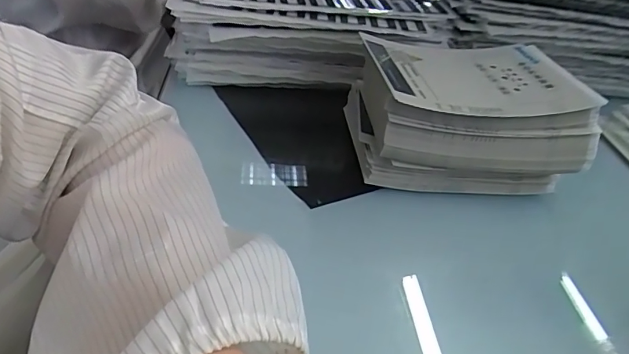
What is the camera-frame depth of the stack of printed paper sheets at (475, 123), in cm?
42.9
